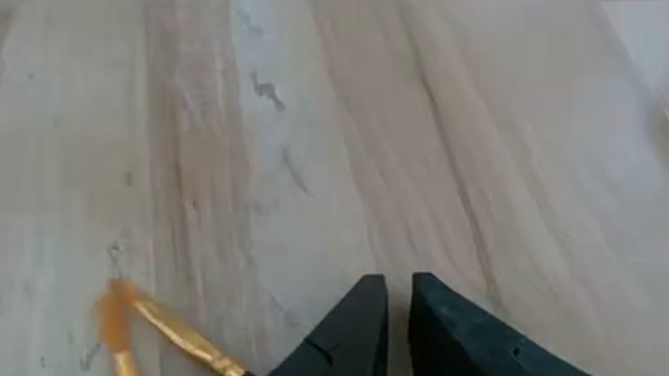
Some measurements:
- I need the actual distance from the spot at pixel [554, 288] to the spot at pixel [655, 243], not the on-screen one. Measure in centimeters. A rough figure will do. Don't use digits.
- Three centimetres.
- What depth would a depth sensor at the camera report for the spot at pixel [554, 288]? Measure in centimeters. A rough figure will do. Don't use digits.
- Twelve centimetres.
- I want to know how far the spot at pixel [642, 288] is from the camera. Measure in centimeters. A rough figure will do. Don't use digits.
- Twelve centimetres.
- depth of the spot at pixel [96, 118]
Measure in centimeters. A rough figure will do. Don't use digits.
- Thirteen centimetres.
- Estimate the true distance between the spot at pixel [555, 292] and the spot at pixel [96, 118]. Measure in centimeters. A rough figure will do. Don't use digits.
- Eleven centimetres.
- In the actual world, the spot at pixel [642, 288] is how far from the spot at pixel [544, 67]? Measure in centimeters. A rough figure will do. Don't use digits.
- Seven centimetres.
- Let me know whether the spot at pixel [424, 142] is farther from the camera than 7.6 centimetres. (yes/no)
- Yes.
